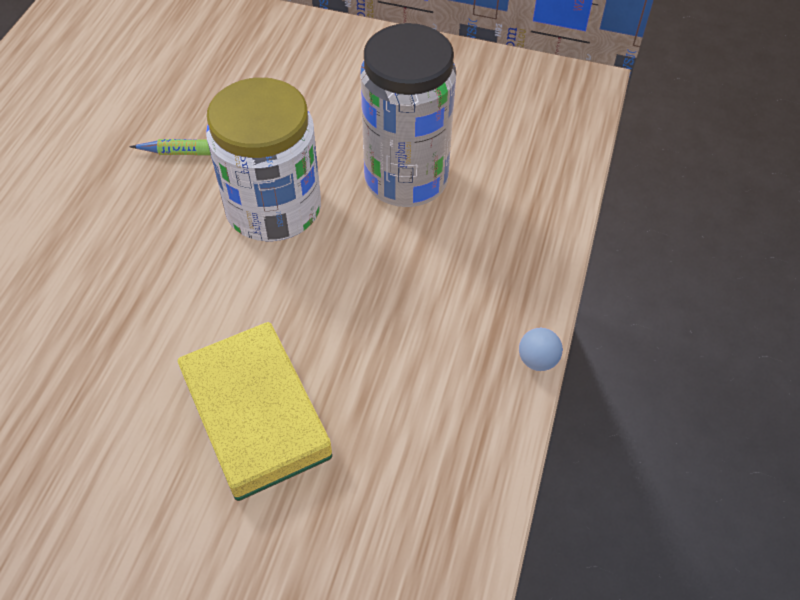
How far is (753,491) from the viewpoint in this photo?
1329mm

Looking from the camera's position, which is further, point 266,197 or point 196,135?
point 196,135

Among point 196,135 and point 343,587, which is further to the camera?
point 196,135

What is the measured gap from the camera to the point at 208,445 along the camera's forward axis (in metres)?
0.62

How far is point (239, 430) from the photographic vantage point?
602mm

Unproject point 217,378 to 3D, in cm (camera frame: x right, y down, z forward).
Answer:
(-13.2, 5.7, 62.5)

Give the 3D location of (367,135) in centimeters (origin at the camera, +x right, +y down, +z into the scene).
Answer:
(-2.6, -13.3, 70.1)

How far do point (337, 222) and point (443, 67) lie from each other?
6.65 inches

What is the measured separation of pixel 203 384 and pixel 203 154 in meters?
0.25

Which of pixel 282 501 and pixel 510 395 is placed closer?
pixel 282 501

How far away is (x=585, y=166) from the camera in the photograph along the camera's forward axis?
30.76 inches

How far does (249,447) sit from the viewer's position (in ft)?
1.95

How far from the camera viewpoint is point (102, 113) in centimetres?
81.5

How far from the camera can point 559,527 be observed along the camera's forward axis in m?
1.29

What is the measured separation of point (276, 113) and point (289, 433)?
0.24 metres

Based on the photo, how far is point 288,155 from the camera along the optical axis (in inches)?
25.74

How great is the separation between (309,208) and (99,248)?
7.08 inches
